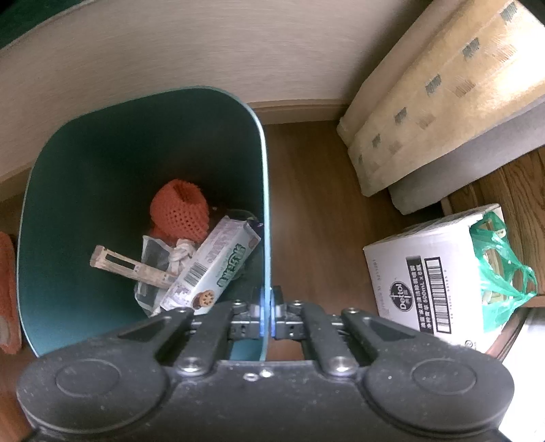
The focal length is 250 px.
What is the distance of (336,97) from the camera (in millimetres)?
391

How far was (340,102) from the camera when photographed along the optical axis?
1.321ft

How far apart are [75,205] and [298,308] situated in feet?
0.692

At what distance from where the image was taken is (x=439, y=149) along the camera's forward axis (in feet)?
0.792

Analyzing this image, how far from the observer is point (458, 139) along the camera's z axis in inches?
8.22

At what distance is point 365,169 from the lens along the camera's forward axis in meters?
0.408

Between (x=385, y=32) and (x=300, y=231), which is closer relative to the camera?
(x=385, y=32)

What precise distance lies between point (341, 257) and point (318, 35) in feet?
1.123

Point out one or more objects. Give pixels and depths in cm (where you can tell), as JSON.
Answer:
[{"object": "brown wooden floor", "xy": [316, 211], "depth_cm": 41.9}, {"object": "white Dettol carton", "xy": [429, 281], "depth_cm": 29.0}, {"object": "beige patterned cushion", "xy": [435, 94], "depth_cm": 21.0}, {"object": "cookie box", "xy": [214, 268]}, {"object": "pale wall", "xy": [204, 51], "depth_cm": 22.5}, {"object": "green plastic bag", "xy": [501, 272]}]

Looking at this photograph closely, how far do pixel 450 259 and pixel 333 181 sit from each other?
248mm

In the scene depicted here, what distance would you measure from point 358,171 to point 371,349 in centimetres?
42.1

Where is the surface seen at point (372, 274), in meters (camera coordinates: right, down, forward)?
(0.177, 0.078, 0.413)

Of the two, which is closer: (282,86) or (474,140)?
(474,140)

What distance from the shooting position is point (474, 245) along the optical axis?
0.782ft

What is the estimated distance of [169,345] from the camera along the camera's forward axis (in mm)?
63

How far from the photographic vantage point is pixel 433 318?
0.287 meters

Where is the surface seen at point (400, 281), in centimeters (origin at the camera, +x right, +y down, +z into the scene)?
(19.8, 7.9, 34.6)

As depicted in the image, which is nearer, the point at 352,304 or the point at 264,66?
the point at 264,66
